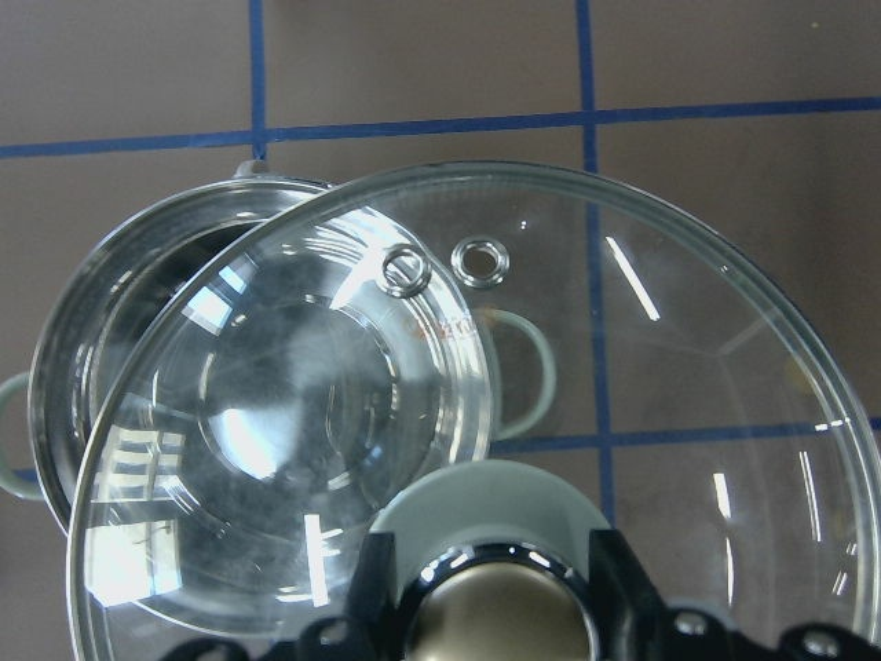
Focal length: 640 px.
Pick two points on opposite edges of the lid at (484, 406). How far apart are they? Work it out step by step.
Physical span ≈ 23.5 cm
Edges: (100, 416), (853, 398)
Span in pixels = √((853 − 100)² + (416 − 398)²) = 753 px
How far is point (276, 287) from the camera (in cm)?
22.9
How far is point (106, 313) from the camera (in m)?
0.345
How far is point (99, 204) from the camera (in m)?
0.465
